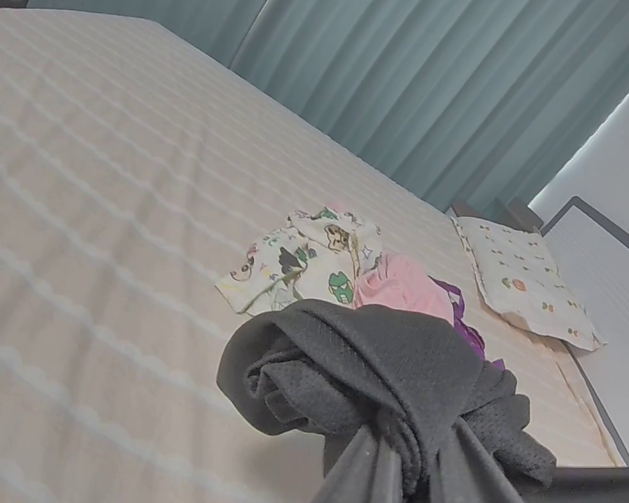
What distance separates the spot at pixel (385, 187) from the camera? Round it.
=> 119 centimeters
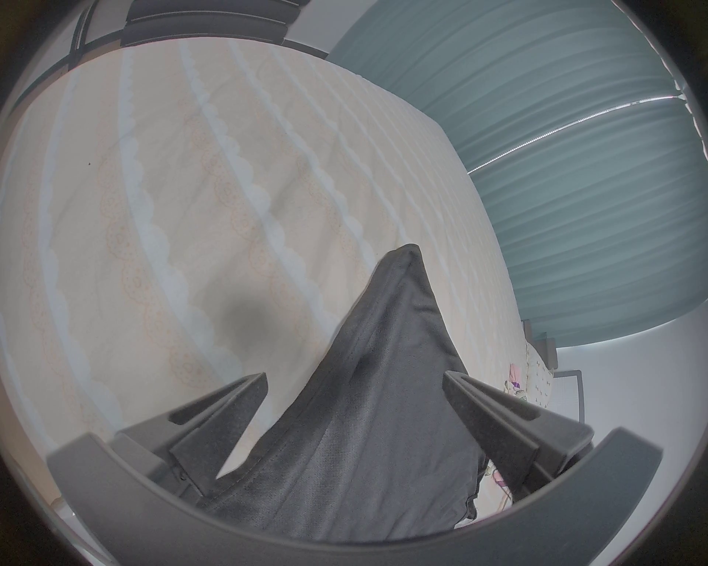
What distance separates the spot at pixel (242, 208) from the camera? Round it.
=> 12 centimeters
